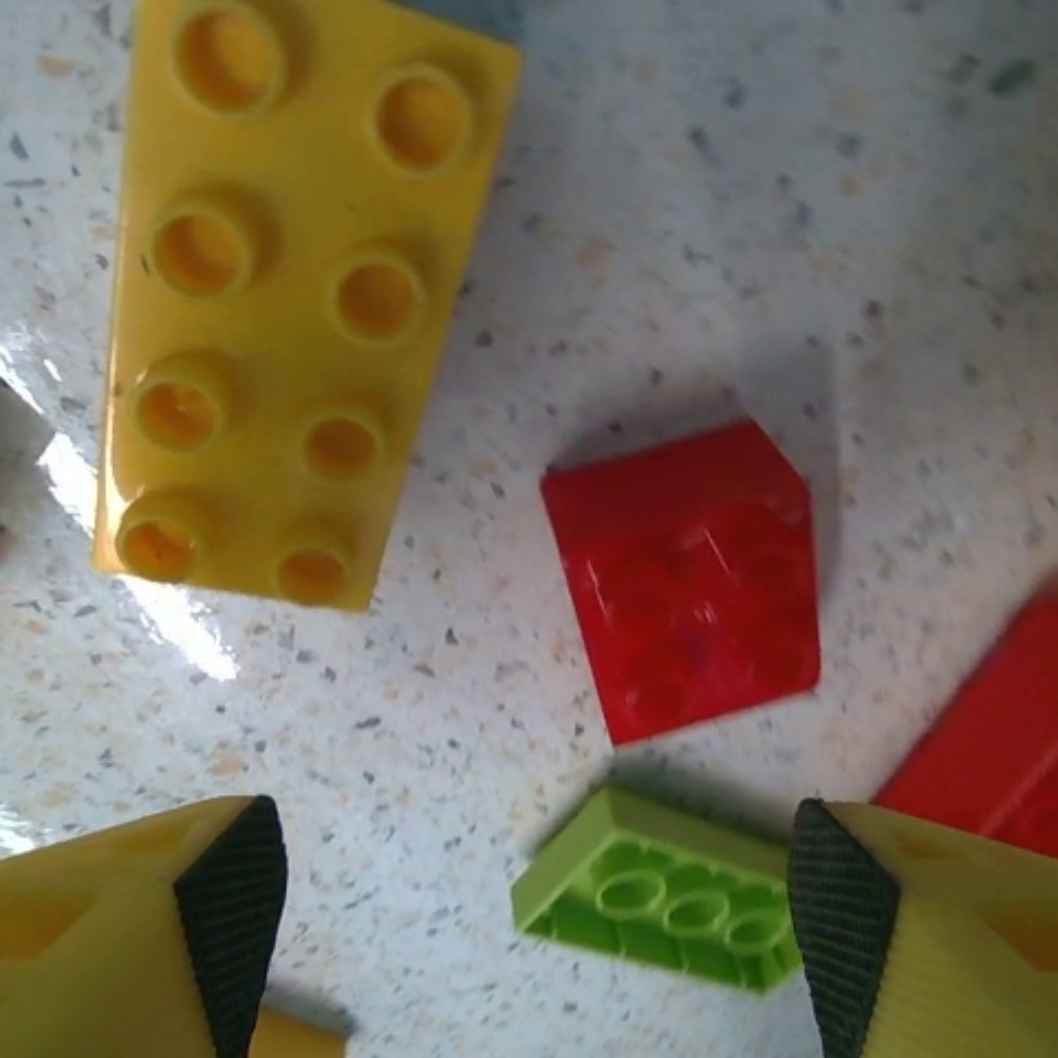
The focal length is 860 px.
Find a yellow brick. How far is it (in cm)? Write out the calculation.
Pixel: (316, 137)
Opposite edges: (120, 266), (448, 319)
Apparent size = sqrt((448 - 120)^2 + (319 - 266)^2) = 332 px
Real size: about 3.1 cm
Distance from the camera = focal length * real size / apparent size = 860 * 3.1 / 332 = 8.0 cm
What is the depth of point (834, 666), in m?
0.15
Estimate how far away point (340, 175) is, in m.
0.08
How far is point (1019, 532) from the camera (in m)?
0.14
